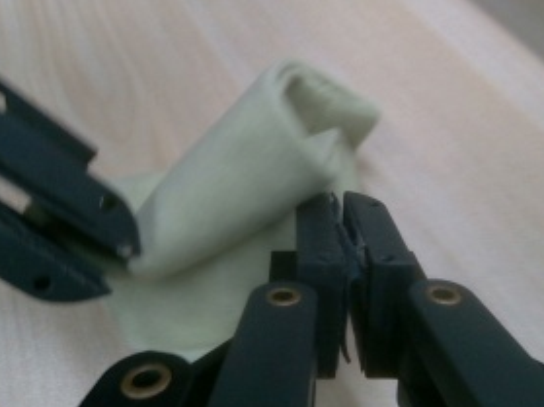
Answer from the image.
1. Estimate how far from the lens the cloth seen at x=244, y=187 is. Answer in inches.
3.0 inches or so.
2. What distance separates the surface at x=453, y=267 from the camera (inches)?
About 4.9 inches from the camera.
3. how far behind the surface at x=102, y=369, depth-wise, is the surface at x=437, y=73 (inches)?
The surface at x=437, y=73 sits 1.3 inches further back.
4. Say the depth of the surface at x=203, y=26. Answer in inches.
Depth: 7.3 inches.
